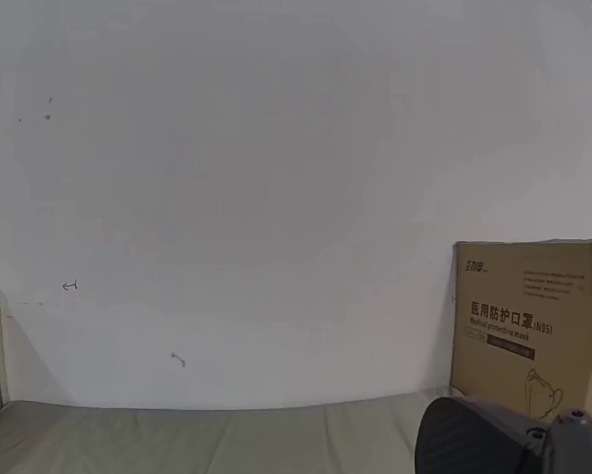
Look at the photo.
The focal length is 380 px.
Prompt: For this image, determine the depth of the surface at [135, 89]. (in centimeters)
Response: 104.6

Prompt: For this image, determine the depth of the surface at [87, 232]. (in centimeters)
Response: 100.8

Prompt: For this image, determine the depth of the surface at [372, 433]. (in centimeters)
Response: 92.6

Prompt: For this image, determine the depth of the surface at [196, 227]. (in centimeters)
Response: 108.3

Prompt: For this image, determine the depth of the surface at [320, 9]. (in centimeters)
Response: 118.2

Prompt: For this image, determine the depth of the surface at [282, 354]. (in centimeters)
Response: 113.1

